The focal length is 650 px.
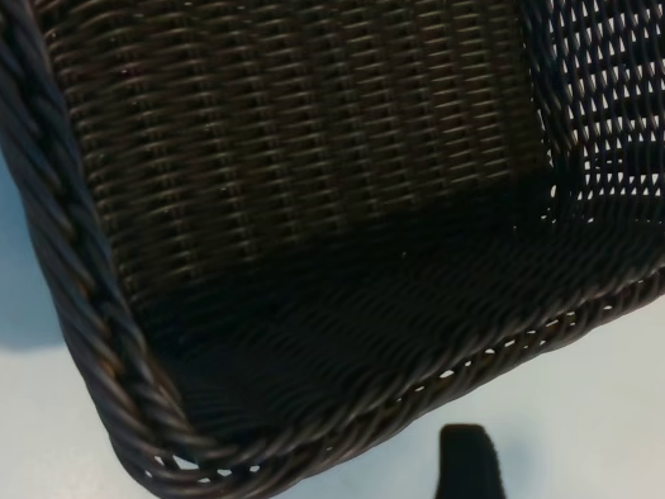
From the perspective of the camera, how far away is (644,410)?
385mm

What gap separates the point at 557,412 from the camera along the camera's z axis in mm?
345

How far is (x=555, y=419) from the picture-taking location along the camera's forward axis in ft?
1.13

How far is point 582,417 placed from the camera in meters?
0.35

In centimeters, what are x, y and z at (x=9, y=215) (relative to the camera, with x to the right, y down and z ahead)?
(-10.5, -1.1, 21.9)

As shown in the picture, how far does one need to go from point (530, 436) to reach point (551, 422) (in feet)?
0.05

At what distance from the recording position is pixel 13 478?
21.8 centimetres

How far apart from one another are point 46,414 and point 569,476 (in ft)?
0.90

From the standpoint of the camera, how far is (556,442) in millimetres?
349

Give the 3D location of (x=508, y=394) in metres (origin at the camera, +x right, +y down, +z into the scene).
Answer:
(0.088, 0.072, 0.327)

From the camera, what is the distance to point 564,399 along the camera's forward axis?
347mm

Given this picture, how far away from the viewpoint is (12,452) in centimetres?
21.7

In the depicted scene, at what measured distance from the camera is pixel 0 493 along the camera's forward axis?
217 millimetres

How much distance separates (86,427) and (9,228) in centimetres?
7.2

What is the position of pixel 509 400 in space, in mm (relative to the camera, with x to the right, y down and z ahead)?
(89, 76, 328)
